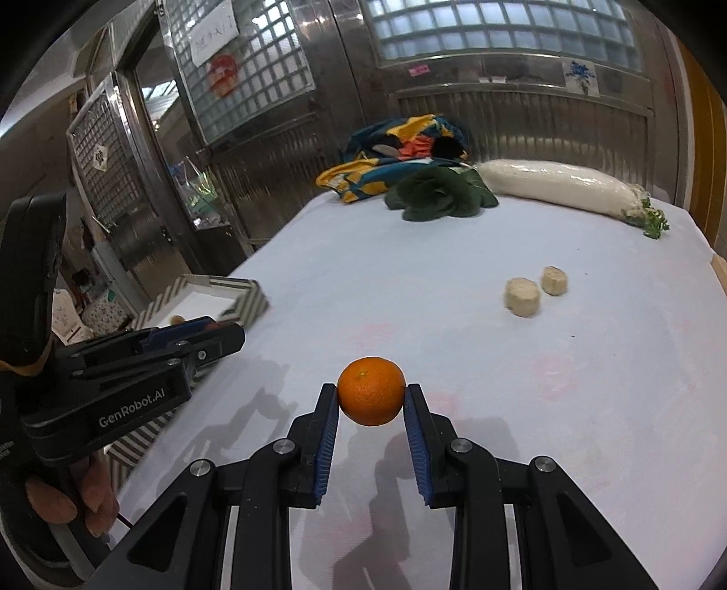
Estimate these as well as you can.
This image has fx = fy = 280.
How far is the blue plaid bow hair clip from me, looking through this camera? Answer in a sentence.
I can't tell, because I don't see any blue plaid bow hair clip.
At which pixel can you see an orange, and how far away, in meters?
371,396, 0.112 meters
